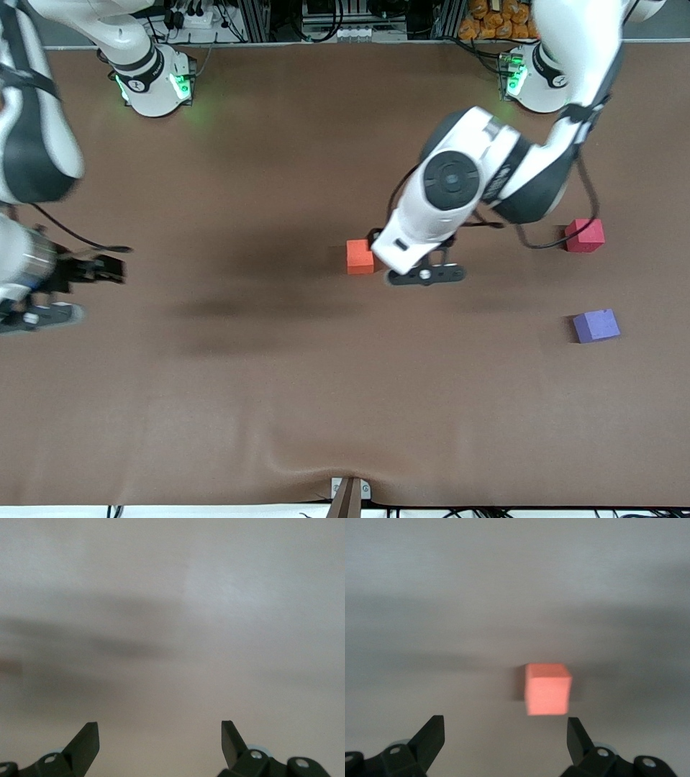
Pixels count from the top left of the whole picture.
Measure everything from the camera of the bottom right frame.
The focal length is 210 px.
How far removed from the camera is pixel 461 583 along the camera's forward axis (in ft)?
1.035

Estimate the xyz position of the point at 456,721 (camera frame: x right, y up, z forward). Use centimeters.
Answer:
(-11.4, -13.1, 38.2)

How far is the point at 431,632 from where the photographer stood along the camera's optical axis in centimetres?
33.5

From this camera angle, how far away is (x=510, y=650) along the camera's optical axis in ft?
1.143

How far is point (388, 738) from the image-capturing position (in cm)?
38.6

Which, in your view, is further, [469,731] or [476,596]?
[469,731]

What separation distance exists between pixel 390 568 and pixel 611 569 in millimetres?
331

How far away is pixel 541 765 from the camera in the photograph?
0.417m

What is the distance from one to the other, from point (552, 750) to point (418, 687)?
0.277 m

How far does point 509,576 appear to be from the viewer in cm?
31.5

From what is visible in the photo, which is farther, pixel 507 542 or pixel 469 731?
pixel 469 731

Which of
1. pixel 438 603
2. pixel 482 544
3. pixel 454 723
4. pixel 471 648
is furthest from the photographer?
pixel 454 723

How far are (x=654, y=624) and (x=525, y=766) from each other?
0.359 m

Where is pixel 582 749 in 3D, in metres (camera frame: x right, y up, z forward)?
(0.035, -0.054, 0.114)

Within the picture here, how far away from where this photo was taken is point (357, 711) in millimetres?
369

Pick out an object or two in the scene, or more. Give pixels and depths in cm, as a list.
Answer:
- orange block (548, 689): 31.2 cm

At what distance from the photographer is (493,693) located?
369mm

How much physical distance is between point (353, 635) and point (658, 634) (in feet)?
1.641
